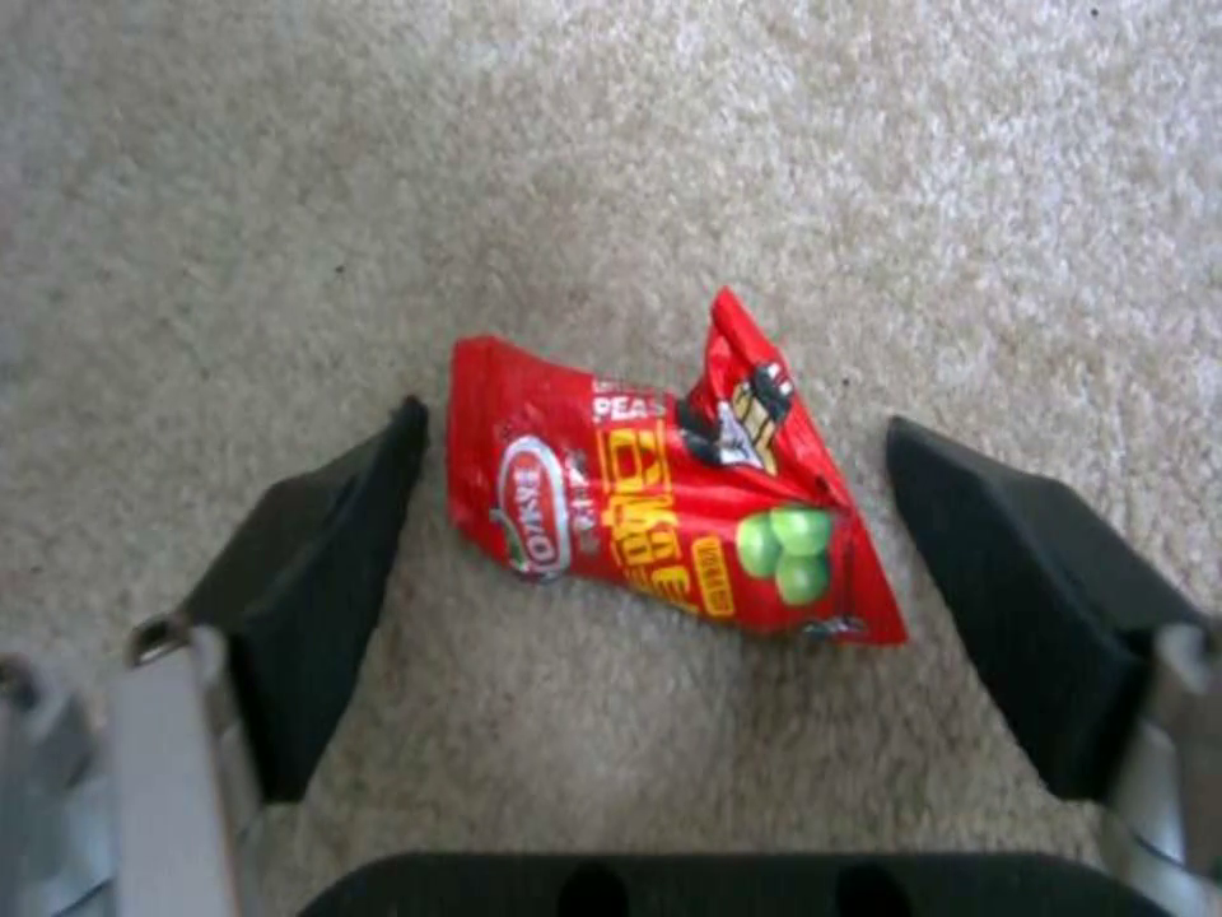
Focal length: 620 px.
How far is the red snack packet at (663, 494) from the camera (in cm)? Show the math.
Actual size ≈ 6.4 cm
Opposite edges: (464, 533), (833, 462)
Apparent size = √((833 - 464)² + (533 - 462)²) = 376 px
Distance from the camera = focal length × actual size / apparent size = 620 × 6.4 / 376 = 10.6 cm
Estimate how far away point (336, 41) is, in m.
0.148
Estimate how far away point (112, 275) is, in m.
0.129
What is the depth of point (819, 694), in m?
0.114
